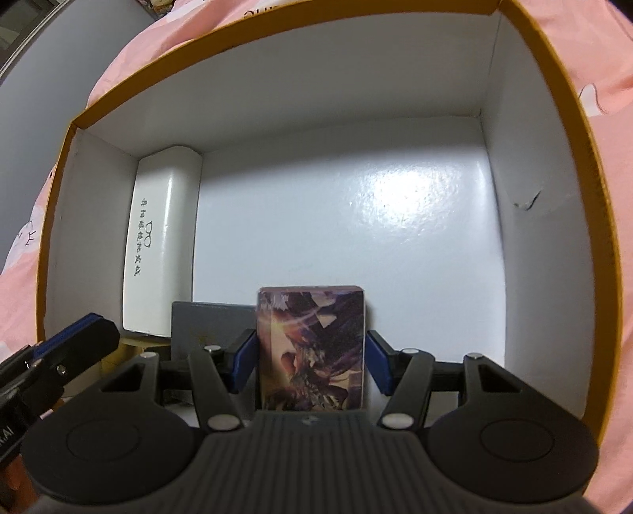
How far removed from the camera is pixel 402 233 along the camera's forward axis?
0.626 feet

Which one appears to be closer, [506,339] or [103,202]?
[506,339]

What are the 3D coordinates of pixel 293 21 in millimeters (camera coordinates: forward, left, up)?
(106, 10, 122)

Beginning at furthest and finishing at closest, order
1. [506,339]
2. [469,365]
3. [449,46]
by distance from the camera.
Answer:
[506,339] → [449,46] → [469,365]

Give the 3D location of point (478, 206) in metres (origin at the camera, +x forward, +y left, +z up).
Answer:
(0.177, -0.112, 0.045)

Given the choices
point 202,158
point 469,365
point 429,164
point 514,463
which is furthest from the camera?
point 202,158

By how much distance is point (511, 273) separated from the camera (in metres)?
0.153

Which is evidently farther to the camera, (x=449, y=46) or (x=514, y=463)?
(x=449, y=46)

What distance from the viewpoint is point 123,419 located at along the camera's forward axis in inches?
2.00

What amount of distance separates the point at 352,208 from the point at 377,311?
0.238 ft

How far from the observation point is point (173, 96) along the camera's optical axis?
156mm

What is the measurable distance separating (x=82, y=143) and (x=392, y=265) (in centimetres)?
26.0

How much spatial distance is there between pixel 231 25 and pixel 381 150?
134 millimetres

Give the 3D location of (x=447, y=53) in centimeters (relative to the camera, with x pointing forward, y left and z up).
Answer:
(11.5, -7.2, 11.8)

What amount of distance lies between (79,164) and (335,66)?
0.668ft

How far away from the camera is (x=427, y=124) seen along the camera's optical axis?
18.6 cm

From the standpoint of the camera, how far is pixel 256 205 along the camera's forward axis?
223mm

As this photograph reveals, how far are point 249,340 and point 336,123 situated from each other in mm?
165

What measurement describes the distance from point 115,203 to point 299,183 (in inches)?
6.43

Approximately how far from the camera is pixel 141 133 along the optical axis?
0.633ft

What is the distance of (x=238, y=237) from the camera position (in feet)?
0.738

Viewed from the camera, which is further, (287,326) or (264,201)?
(264,201)

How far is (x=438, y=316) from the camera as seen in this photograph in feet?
0.582
